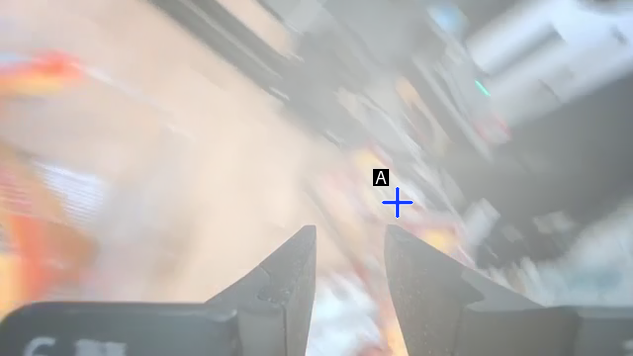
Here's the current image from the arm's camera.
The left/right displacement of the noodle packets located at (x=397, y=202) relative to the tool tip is 3.6 inches to the right.
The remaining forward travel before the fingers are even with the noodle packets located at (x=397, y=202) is 11.4 inches.
